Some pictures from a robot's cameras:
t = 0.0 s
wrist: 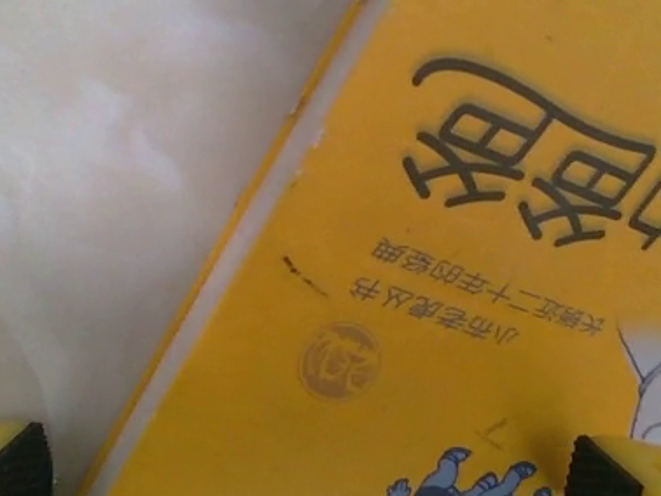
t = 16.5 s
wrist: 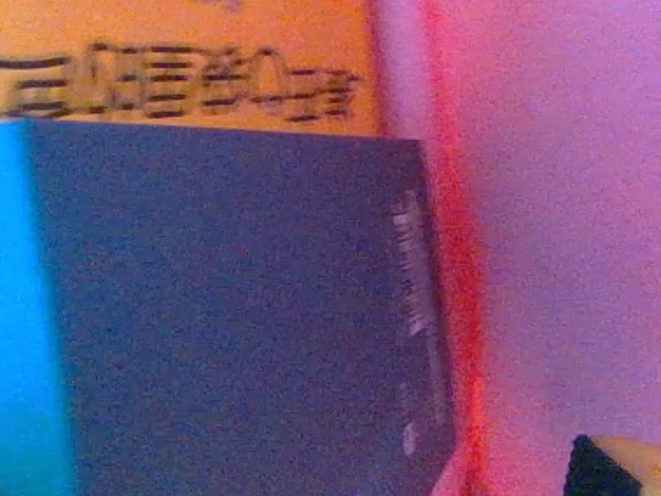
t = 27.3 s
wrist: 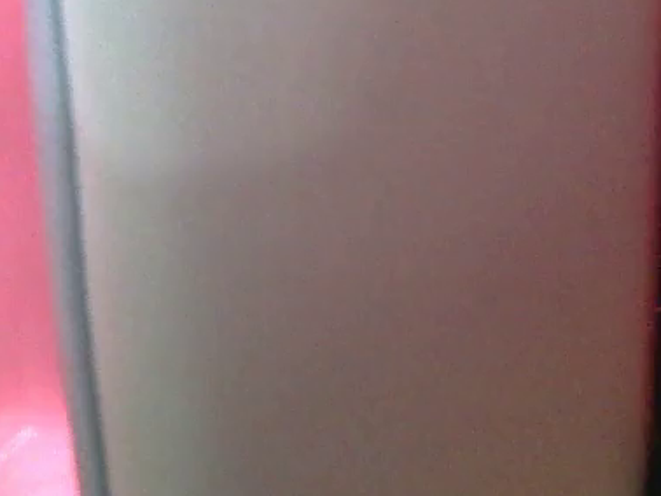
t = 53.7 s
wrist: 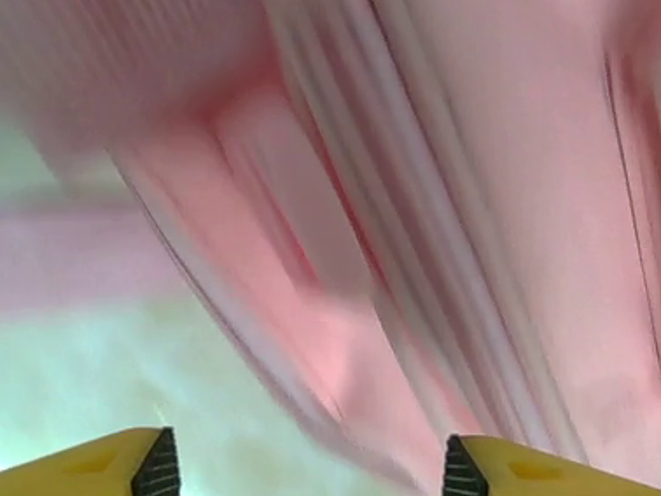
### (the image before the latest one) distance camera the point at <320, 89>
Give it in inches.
The range from the camera to the point at <320, 89> is 3.1 in.

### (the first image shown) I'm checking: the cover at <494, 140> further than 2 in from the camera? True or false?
true

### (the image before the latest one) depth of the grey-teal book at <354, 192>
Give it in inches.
The grey-teal book at <354, 192> sits 3.2 in from the camera.

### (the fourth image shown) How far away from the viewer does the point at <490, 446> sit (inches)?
The range from the camera to the point at <490, 446> is 3.4 in.

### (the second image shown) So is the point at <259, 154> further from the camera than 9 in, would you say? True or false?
false

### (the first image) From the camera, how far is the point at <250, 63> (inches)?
The depth of the point at <250, 63> is 3.4 in.

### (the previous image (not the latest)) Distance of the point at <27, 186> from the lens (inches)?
Measured from the camera, the point at <27, 186> is 5.3 in away.

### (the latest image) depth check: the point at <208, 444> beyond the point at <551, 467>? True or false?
true

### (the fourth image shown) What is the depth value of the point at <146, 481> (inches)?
Along the camera's viewing axis, the point at <146, 481> is 3.1 in out.

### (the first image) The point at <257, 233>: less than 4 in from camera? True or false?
true

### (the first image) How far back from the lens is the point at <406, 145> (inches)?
Measured from the camera, the point at <406, 145> is 3.2 in away.

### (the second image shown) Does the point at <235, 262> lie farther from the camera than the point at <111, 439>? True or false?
true

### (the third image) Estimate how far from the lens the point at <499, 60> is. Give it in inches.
From where the picture was taken, the point at <499, 60> is about 3.2 in away.

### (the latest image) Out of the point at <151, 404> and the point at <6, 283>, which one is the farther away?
Of the point at <151, 404> and the point at <6, 283>, the one with the larger depth is the point at <151, 404>.

